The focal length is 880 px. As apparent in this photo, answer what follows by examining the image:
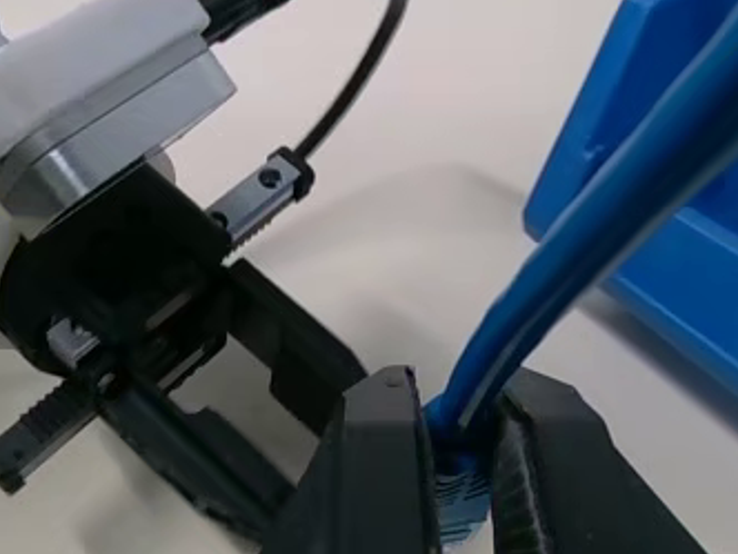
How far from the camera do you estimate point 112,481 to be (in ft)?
0.786

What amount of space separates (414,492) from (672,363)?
0.577ft

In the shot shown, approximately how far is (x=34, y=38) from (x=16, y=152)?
2.1cm

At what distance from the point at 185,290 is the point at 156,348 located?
0.054 feet

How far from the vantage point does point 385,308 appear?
269 mm

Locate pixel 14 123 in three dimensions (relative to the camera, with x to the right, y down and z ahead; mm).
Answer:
(-63, -27, 156)

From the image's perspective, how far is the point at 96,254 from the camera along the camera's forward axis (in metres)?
0.194

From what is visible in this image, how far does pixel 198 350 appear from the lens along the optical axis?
22.0 centimetres

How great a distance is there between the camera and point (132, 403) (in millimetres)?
193

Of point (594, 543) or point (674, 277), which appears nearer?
point (594, 543)

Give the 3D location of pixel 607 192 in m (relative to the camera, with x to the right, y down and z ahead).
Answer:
(0.016, -0.006, 0.061)

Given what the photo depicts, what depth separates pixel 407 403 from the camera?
0.272 ft

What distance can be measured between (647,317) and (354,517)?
0.507 ft

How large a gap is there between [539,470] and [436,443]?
1.8cm

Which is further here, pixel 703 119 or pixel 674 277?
pixel 674 277

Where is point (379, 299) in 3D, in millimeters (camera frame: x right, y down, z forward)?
(3, 7, 274)

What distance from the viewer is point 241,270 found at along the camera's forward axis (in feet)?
0.694

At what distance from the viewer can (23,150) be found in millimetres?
159

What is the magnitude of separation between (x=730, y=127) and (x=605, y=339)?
0.192m

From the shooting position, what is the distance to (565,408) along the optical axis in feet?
0.268
